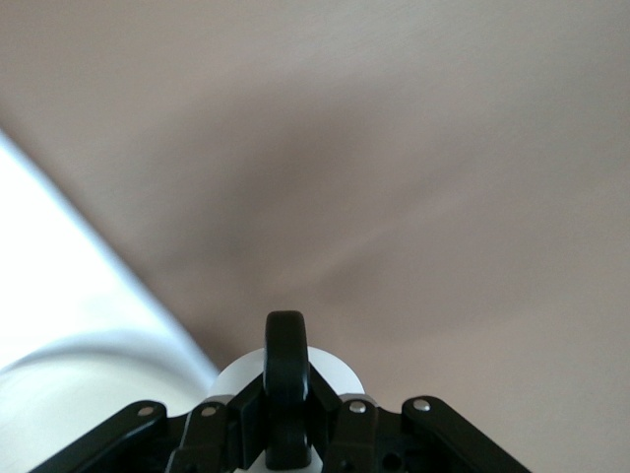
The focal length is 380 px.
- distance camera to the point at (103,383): 29.8 cm.
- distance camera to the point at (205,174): 24.9 cm.
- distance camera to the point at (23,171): 24.2 cm.
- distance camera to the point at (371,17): 21.6 cm.
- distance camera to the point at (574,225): 26.1 cm.
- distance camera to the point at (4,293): 27.3 cm.
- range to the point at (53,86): 22.9 cm.
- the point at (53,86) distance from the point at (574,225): 34.9 cm.
